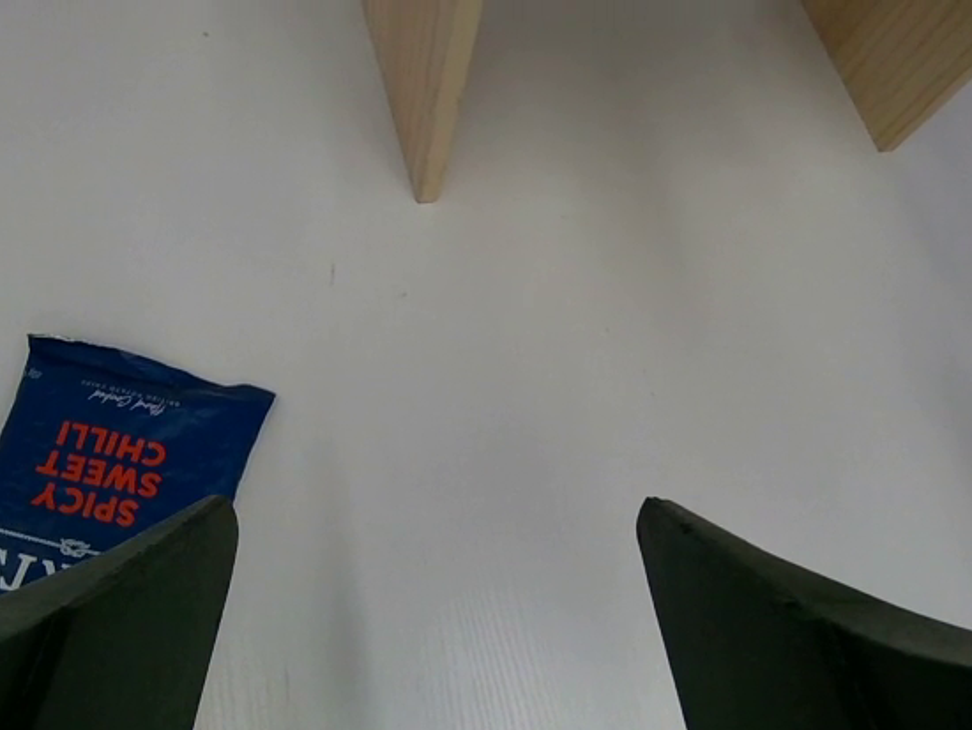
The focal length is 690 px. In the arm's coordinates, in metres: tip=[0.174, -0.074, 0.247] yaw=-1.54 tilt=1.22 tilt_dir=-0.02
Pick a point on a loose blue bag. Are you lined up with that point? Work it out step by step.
Loose blue bag: pixel (96, 469)
Going straight down, the gripper lands at: (377, 615)
Offset right in the picture ≈ -0.149 m
Offset up in the picture ≈ 0.067 m
Picture right, in the arm's axes = (cos(yaw), sin(yaw)) = (cos(-1.54), sin(-1.54)) = (0.031, -1.000)
Picture up, in the arm's axes = (-sin(yaw), cos(yaw)) = (1.000, 0.031)
Move = offset right × picture right + offset up × picture up = -0.149 × (0.031, -1.000) + 0.067 × (1.000, 0.031) = (0.062, 0.151) m
New position = tip + move = (0.174, -0.074) + (0.062, 0.151) = (0.236, 0.077) m
Distance to move = √(0.062² + 0.151²) = 0.163 m
Lined up (within 0.02 m)? 0.163 ≥ 0.02, so no
